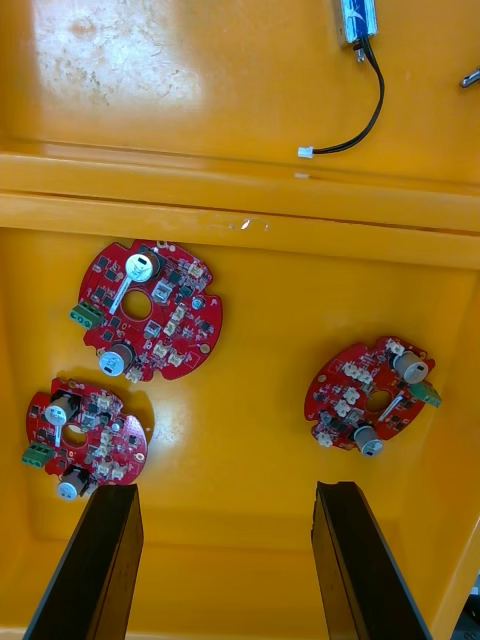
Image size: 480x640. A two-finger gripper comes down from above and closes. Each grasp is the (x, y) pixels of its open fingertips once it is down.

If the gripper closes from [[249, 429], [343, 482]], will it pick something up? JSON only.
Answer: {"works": false, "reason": "misses"}

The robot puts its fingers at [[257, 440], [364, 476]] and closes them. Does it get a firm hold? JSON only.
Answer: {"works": false, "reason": "misses"}

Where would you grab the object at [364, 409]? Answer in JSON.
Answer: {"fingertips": [[281, 398], [391, 438]]}

